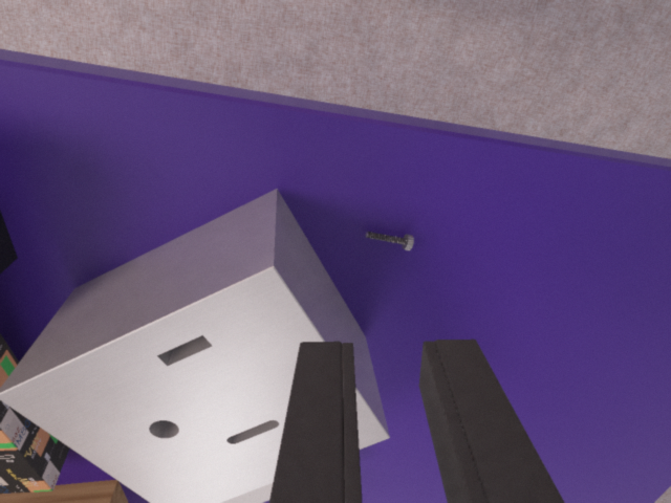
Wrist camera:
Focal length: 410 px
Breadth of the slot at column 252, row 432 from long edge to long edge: 0.3 in
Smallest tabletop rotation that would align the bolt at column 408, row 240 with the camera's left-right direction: 15°
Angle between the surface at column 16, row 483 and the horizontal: 9°
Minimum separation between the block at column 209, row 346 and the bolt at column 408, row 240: 1.3 in
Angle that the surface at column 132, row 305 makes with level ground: 90°
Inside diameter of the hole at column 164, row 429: 0.6 in
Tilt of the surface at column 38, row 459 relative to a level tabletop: 90°
